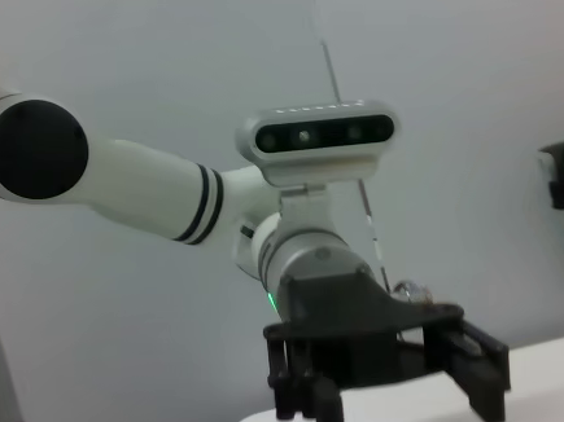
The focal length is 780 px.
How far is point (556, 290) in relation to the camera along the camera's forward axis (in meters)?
0.79

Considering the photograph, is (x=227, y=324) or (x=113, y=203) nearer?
(x=113, y=203)

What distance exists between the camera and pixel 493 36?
29.89 inches

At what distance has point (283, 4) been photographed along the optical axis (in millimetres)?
740

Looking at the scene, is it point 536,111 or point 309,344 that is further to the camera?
point 536,111

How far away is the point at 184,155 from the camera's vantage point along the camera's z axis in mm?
748

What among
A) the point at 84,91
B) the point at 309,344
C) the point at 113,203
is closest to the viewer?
the point at 309,344

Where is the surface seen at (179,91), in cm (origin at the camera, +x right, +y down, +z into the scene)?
(-9.8, -11.4, 74.2)

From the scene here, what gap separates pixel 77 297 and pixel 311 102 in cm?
29.4

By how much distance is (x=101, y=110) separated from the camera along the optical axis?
73.8 cm

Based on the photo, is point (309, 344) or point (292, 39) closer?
point (309, 344)

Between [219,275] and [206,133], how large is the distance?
0.453ft

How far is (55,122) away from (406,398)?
43.7 cm

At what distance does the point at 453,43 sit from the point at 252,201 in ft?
1.07

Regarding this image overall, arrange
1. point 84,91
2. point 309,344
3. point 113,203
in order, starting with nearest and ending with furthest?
1. point 309,344
2. point 113,203
3. point 84,91

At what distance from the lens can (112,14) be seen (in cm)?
72.7

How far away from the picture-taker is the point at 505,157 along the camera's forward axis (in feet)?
2.54

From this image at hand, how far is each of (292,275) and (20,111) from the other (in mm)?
178

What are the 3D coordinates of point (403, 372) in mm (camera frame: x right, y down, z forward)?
(58, 77, 383)

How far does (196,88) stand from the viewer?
74.3 cm

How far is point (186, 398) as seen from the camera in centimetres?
77.4

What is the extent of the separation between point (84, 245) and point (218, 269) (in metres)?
0.13

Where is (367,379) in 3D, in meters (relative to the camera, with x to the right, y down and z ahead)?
(0.040, 0.080, 0.378)
